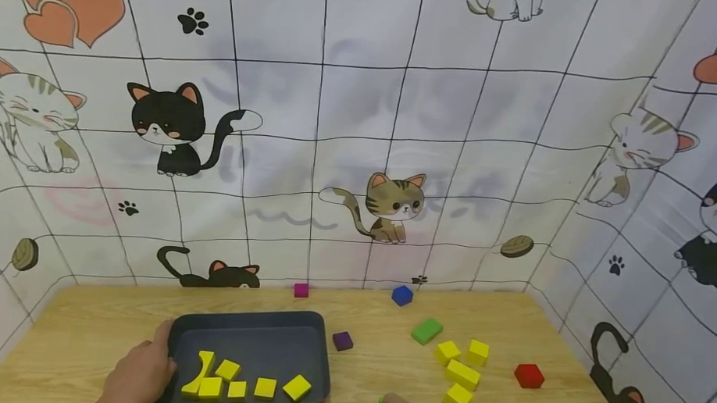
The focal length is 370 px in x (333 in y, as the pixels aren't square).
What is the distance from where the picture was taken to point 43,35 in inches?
16.72

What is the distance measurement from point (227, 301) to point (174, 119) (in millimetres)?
407

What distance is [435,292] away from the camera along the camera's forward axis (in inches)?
32.23

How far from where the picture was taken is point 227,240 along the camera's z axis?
0.678 meters

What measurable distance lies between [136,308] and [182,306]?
8.6 cm

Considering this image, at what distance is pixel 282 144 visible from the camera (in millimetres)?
575

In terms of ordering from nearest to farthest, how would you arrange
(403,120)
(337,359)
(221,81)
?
(221,81) → (403,120) → (337,359)

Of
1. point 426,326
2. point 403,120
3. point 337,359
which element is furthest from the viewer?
point 426,326

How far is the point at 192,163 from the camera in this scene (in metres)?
0.573

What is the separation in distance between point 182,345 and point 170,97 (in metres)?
0.457

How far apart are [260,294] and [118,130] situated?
0.425 meters

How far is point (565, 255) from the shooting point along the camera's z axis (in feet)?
2.408

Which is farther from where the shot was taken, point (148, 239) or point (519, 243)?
point (519, 243)

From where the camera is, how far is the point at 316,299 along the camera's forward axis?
0.758 metres

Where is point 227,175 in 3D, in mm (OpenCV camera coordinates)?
(-215, -47, 592)

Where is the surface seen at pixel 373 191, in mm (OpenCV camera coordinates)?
(25, -20, 644)

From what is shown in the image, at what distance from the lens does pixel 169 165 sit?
56.9 cm

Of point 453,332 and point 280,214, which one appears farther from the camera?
point 453,332

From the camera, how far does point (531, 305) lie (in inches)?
32.70

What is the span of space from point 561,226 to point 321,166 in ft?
1.545

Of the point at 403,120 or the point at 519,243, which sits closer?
the point at 403,120

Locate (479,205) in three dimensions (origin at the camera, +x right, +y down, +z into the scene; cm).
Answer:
(21.9, 0.8, 70.5)

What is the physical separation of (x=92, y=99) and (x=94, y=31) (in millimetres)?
102
